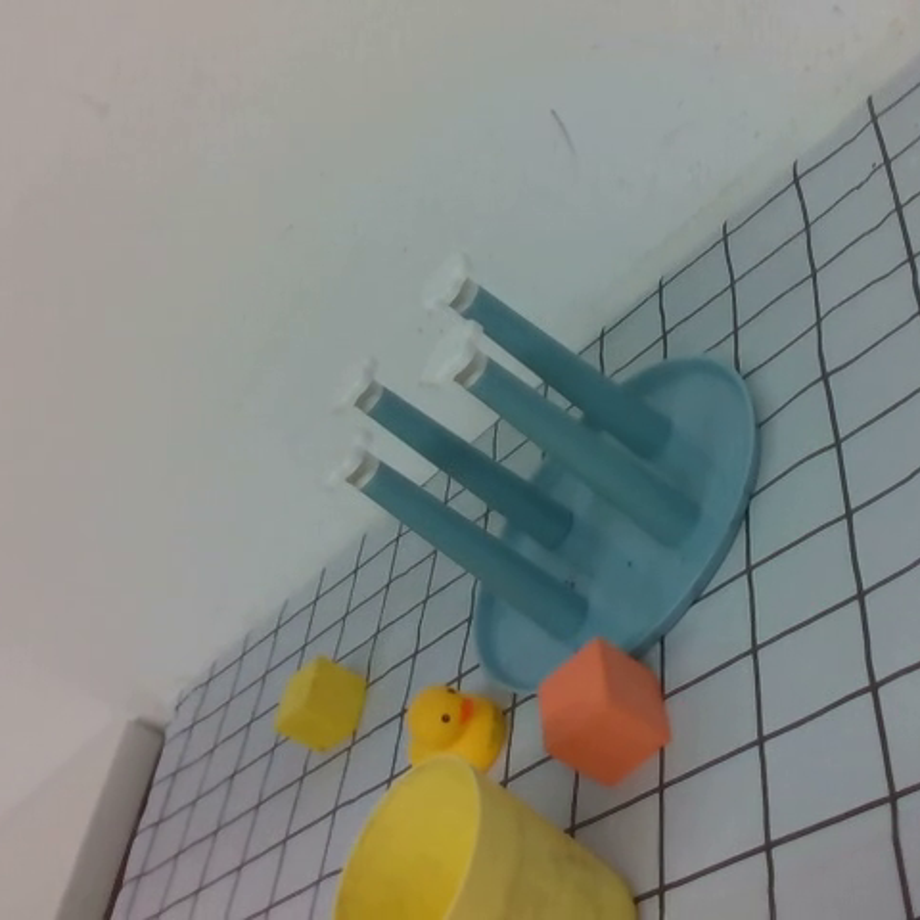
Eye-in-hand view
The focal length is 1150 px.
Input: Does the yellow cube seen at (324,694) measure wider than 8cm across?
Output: No.
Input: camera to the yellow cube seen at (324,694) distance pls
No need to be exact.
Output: Roughly 64cm.
